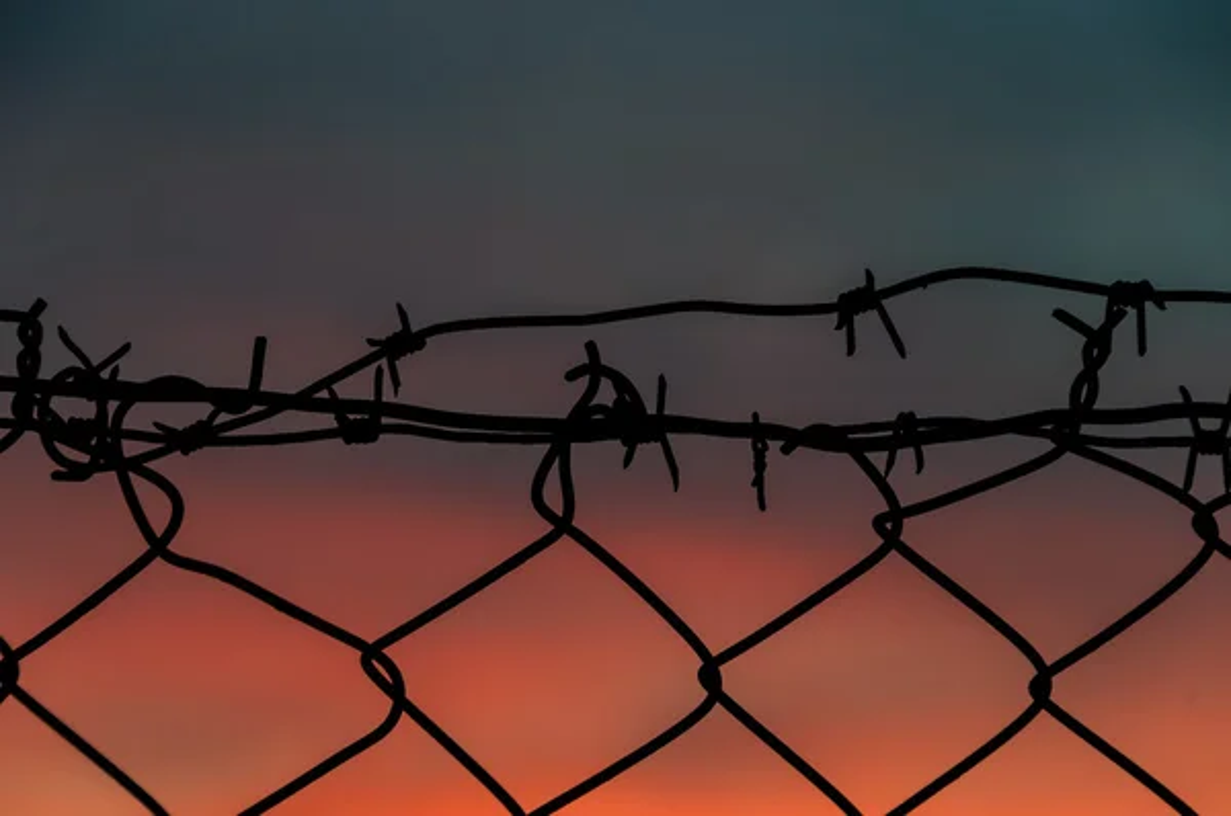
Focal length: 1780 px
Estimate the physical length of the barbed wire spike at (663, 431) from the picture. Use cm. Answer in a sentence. At full length, the barbed wire spike at (663, 431) measures close to 2.7 centimetres.
